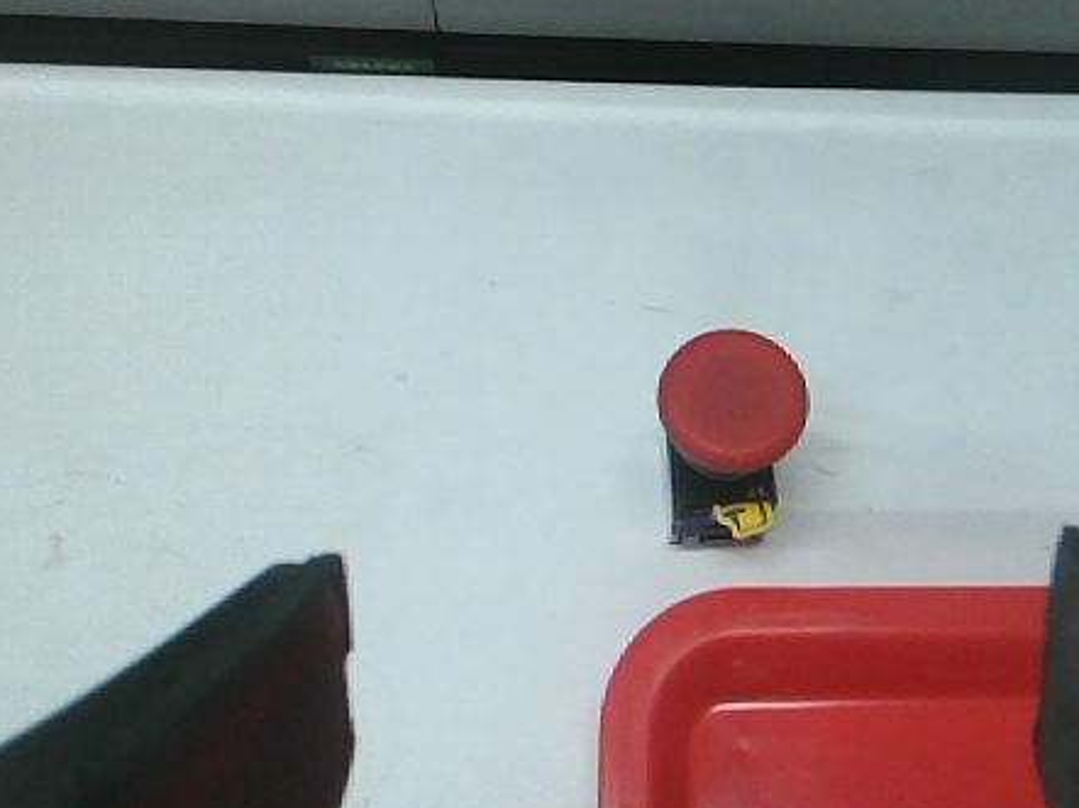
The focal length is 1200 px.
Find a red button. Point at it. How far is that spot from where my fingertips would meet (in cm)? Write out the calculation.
Where the fingertips would meet: at (690, 702), depth: about 11.6 cm
Red button: at (733, 391), depth: about 29.9 cm
Ahead = object depth - fingertip depth = 29.9 - 11.6 = 18.3 cm
Right of the fingertips: about 1.0 cm
Down from the fingertips: about -2.5 cm
Distance = sqrt(ahead^2 + right^2 + down^2) = sqrt(18.3^2 + 1.0^2 + (-2.5)^2) = 18.5 cm
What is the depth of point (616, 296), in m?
0.391
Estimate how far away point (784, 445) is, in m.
0.295
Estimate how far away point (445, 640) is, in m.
0.338
